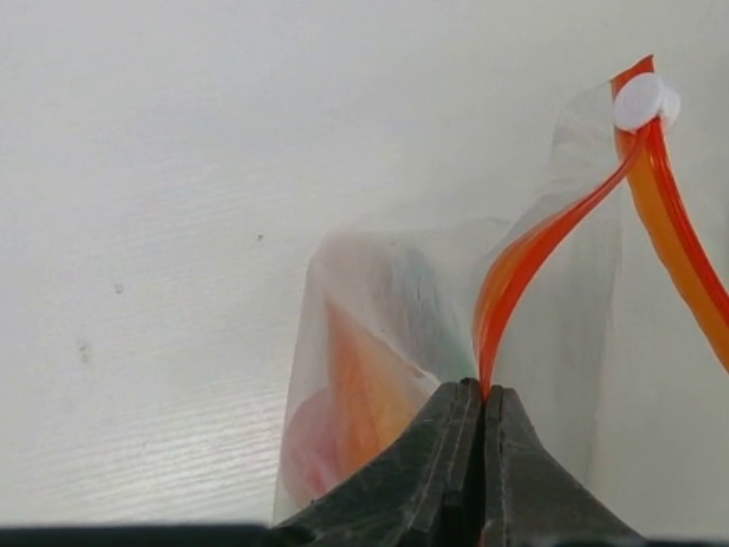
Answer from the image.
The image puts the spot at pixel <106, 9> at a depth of 17.6 inches.
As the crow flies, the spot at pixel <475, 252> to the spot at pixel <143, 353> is 7.2 inches.
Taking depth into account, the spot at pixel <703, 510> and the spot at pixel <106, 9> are 17.2 inches apart.
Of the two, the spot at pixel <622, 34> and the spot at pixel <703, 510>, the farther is the spot at pixel <622, 34>.
